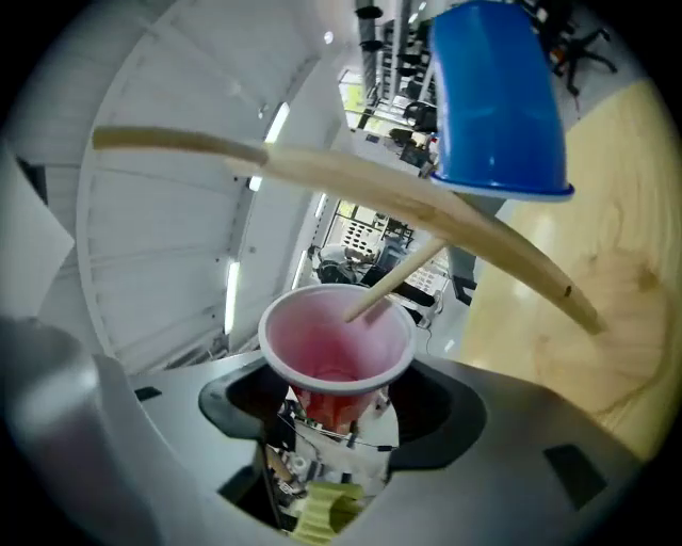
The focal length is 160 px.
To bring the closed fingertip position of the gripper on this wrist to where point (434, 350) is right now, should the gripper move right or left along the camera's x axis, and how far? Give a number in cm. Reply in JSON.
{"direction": "right", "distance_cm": 94.4}

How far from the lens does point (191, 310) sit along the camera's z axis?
1881mm

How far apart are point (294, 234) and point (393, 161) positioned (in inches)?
162.93

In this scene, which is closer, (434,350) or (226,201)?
(434,350)

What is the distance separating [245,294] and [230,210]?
187.8 cm

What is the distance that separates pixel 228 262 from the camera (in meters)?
2.359

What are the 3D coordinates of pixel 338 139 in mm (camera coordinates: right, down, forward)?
(19, -3476, 3571)

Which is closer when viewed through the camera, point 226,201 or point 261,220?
point 226,201

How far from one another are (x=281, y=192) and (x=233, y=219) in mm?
1238

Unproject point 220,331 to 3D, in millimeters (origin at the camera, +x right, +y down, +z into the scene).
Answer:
(-2113, 1083, 2435)

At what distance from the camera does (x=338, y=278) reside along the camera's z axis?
5.098 ft

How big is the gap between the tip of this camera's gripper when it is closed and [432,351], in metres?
1.737

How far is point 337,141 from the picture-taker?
3.578 metres

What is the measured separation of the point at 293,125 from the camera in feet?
7.245

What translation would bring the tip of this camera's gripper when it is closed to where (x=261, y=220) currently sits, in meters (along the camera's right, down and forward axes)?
(-1.409, -0.999, 2.673)

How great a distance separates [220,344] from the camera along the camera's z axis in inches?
107.75

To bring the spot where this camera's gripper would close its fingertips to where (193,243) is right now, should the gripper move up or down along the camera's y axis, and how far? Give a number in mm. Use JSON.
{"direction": "up", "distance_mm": 396}

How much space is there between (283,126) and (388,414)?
170.10 inches

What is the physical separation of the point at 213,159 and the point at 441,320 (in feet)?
10.056

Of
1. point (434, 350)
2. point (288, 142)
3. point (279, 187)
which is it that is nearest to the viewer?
point (434, 350)

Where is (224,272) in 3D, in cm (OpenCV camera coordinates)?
(-186.6, 2.5, 234.8)

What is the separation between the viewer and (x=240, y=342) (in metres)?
3.477

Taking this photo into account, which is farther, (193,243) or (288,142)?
(288,142)

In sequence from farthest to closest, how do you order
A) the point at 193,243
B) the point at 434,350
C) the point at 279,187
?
the point at 279,187
the point at 193,243
the point at 434,350

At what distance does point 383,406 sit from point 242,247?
298.7 cm

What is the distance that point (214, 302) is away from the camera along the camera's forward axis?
2334mm

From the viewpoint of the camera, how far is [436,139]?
1.488 m
